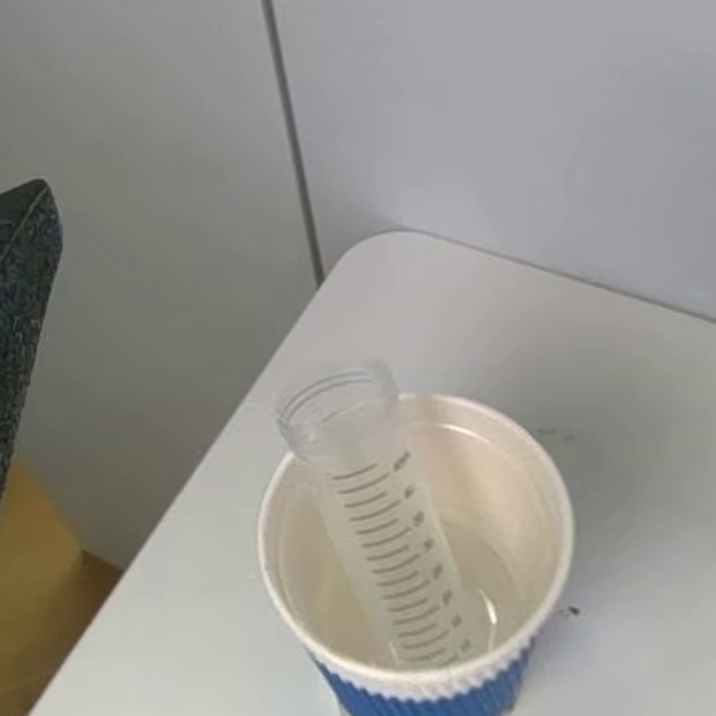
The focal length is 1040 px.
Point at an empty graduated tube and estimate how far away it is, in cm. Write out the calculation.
Pixel: (384, 508)
Edges: (330, 537), (429, 503)
Size in the image = √((429 - 330)² + (537 - 503)²) = 105 px
Physical size ≈ 2.9 cm
Distance = focal length · physical size / size in the image = 1040 · 2.9 / 105 = 28.7 cm
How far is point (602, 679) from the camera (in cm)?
33.5
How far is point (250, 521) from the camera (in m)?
0.385
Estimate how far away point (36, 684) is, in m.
1.119
